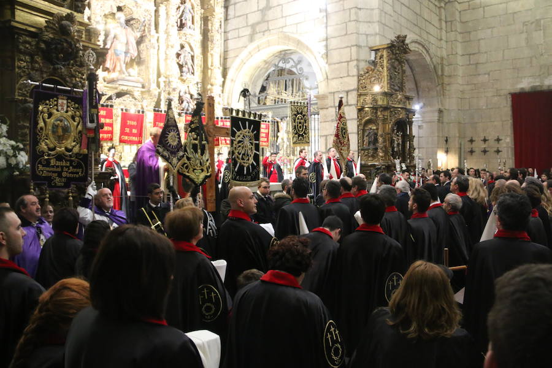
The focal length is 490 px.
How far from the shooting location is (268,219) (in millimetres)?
6945

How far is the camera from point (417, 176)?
43.7 feet

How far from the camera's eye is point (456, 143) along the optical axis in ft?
62.6

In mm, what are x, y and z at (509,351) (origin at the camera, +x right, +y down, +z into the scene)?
(484, 348, 1013)

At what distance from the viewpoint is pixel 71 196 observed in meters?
6.16

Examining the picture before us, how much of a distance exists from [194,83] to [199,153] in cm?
1026

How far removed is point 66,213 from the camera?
3.66 metres

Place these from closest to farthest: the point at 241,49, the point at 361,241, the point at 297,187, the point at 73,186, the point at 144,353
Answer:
the point at 144,353, the point at 361,241, the point at 297,187, the point at 73,186, the point at 241,49

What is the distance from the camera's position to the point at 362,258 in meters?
3.54

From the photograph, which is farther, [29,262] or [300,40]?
[300,40]

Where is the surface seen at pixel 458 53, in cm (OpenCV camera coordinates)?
(711, -510, 1905)

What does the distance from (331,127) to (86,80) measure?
9369mm

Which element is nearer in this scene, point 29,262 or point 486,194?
point 29,262

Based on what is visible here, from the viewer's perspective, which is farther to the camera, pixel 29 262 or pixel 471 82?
pixel 471 82

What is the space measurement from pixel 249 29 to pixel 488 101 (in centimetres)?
941

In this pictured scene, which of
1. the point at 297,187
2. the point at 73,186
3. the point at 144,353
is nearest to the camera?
the point at 144,353

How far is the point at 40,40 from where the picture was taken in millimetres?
6195

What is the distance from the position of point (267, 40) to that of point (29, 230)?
45.3 ft

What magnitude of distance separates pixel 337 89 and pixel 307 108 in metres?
5.23

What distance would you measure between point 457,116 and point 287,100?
6.91 m

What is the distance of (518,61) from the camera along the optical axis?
17750 millimetres

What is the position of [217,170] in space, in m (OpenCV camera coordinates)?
(-1.13, -0.27, 9.39)

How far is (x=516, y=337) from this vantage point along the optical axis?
101 cm
